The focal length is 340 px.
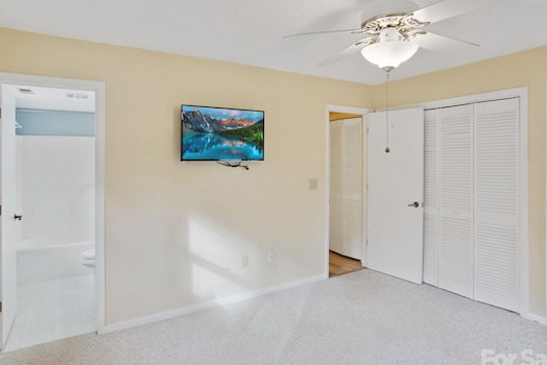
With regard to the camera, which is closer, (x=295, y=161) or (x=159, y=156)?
(x=159, y=156)

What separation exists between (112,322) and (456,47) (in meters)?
3.18

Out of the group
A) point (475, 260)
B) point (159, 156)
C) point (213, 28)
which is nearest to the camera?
point (213, 28)

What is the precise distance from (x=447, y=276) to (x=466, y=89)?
196cm

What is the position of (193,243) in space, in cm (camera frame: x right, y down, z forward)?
(-75, 57, 312)

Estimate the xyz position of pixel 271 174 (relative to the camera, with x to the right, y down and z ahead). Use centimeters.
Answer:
(-2, -8, 361)

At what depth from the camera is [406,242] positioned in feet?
13.2

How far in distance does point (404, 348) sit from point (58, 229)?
4.40 meters

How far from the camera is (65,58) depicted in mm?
2524

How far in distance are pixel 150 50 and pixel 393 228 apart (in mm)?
3253

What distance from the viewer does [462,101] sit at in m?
3.56

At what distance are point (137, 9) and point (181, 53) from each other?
2.79ft

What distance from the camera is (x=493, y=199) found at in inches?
133

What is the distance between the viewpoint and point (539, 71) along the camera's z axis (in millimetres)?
3038

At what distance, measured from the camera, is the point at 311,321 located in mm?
2968

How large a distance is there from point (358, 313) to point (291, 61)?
8.02 ft

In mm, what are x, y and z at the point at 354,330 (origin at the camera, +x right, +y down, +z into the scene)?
(661, 1219, 2826)

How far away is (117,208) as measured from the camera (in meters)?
2.73

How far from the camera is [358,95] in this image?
433cm

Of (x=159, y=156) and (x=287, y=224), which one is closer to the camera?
(x=159, y=156)

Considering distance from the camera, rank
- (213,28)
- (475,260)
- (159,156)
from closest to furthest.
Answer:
1. (213,28)
2. (159,156)
3. (475,260)

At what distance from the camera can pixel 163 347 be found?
250 centimetres

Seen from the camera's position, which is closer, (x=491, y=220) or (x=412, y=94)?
(x=491, y=220)
